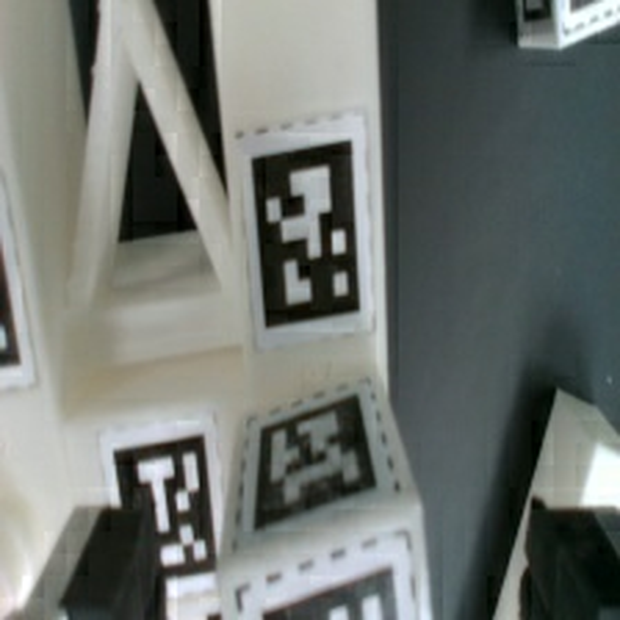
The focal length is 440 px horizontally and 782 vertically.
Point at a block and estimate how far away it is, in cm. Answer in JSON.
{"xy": [325, 518], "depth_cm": 7.4}
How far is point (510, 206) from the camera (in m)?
0.193
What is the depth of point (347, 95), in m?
0.092
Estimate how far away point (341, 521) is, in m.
0.073
